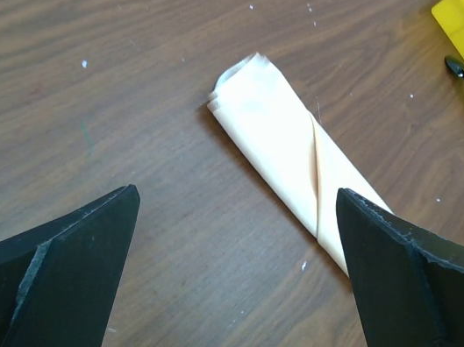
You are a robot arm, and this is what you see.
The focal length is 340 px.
How far would the fingers have to move in a straight line to touch the napkin at (253, 102) (inches)?
7.2
